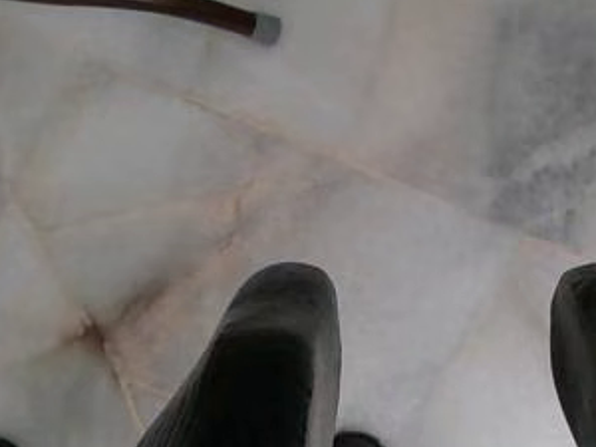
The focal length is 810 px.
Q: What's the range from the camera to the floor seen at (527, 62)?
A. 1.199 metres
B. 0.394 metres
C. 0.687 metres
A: C
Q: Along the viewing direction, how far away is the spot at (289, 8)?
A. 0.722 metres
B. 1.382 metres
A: A
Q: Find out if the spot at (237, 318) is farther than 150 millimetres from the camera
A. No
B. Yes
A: A
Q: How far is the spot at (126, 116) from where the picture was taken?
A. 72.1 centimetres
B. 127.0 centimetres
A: A
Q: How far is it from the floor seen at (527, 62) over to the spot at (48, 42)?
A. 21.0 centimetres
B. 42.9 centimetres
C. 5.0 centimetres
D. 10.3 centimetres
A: B
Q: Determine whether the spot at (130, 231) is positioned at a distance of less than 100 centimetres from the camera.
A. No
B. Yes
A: B
